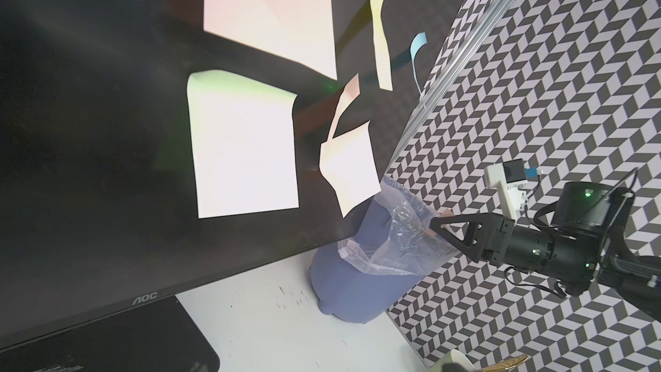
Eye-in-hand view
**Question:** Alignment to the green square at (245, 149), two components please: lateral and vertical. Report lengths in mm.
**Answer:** left: 41, then up: 47

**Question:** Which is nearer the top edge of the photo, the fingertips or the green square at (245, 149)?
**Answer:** the green square at (245, 149)

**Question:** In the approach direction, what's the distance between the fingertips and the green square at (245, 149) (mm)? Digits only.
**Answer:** 117

